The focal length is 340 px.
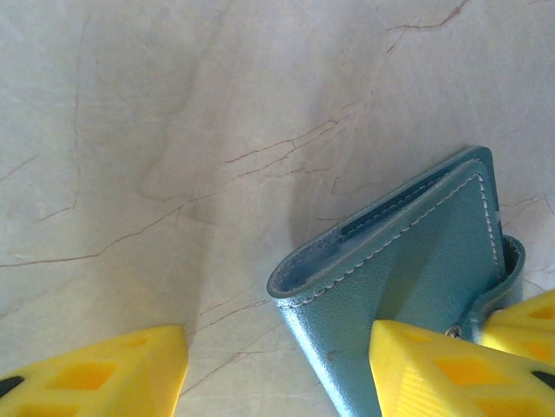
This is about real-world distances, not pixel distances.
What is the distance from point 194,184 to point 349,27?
0.176 feet

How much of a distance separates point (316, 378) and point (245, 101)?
9.4 cm

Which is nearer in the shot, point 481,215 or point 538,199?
point 481,215

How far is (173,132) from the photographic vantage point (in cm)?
7.4

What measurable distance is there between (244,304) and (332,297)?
0.027 metres

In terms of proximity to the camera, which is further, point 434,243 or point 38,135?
point 434,243

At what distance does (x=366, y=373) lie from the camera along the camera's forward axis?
94mm

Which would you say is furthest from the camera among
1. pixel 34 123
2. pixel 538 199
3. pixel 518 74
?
pixel 538 199

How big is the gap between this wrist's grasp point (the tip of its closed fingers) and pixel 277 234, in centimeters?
2.8

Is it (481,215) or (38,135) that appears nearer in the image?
(38,135)

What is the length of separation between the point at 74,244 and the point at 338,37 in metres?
0.078

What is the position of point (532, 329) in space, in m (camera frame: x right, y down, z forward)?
(0.069, 0.032, 0.089)

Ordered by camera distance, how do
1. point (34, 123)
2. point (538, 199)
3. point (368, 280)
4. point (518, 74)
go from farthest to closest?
point (538, 199), point (518, 74), point (368, 280), point (34, 123)

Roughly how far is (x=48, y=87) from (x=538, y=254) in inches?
7.31

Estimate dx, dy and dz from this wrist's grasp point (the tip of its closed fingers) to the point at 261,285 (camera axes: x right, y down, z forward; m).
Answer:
(-0.004, -0.014, 0.003)

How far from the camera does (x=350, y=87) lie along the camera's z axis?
0.088 meters

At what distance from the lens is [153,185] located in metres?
0.076

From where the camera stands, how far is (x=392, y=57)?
90mm

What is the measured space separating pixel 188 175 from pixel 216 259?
23 millimetres

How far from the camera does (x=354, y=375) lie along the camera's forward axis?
9.2 cm

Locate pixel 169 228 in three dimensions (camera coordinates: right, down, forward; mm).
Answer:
(-24, 4, 81)

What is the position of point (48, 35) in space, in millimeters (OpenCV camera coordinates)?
(-40, -32, 61)

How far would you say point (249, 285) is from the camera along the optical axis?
0.094 meters

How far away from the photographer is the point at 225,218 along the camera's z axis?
86 millimetres

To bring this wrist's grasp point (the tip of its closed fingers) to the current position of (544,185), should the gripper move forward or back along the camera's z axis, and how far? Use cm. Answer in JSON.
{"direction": "forward", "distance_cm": 4.2}

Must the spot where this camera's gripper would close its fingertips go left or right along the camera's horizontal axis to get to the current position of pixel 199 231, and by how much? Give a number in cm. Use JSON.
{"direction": "left", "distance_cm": 1.9}

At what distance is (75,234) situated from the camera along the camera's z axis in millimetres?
73
